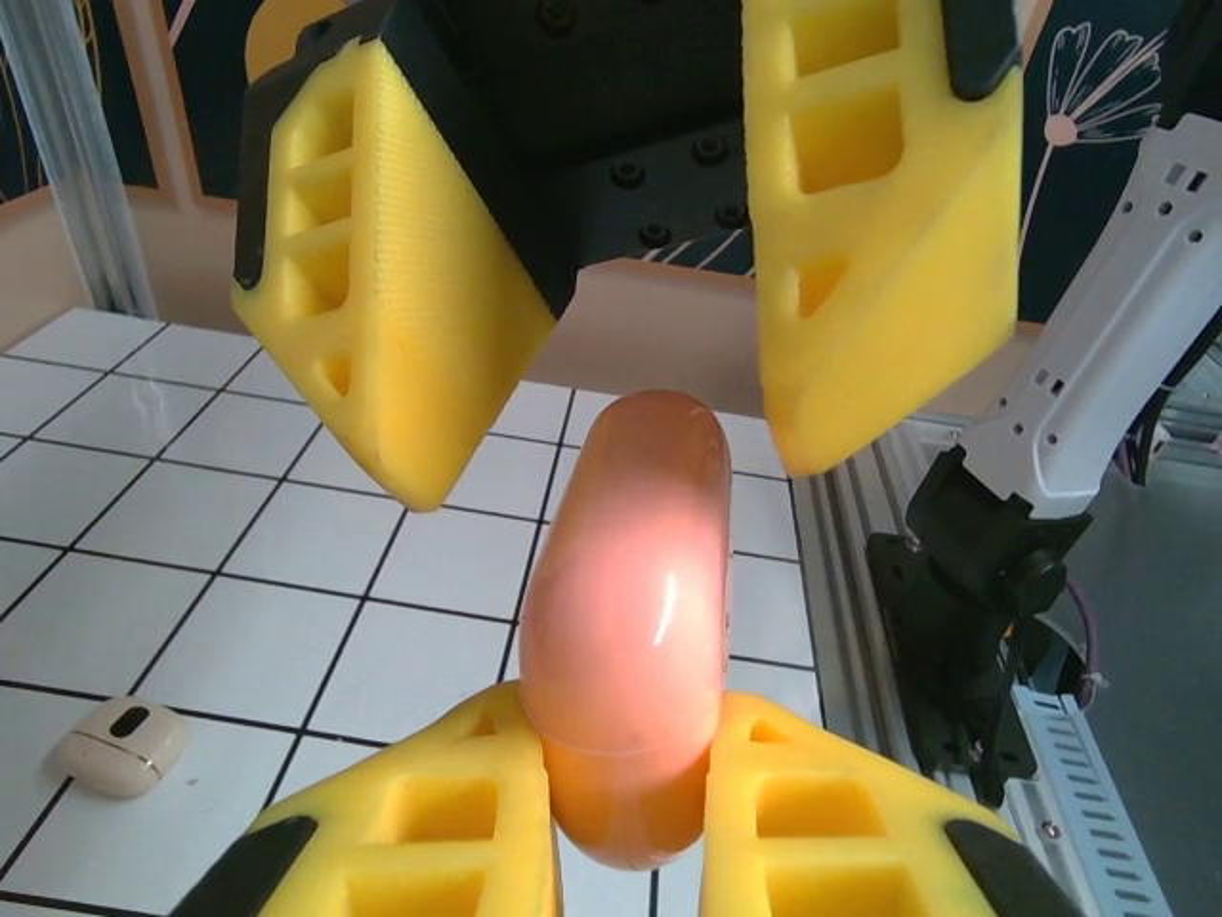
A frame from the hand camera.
Do you know how wide the pink charging case is?
[A] 21 millimetres
[B] 49 millimetres
[C] 32 millimetres
A
Estimate the distance from the camera to the pink charging case.
[A] 33 millimetres
[B] 73 millimetres
[C] 15 millimetres
[D] 160 millimetres
B
Report the longest visible dimension of the pink charging case.
[A] 58 millimetres
[B] 123 millimetres
[C] 265 millimetres
A
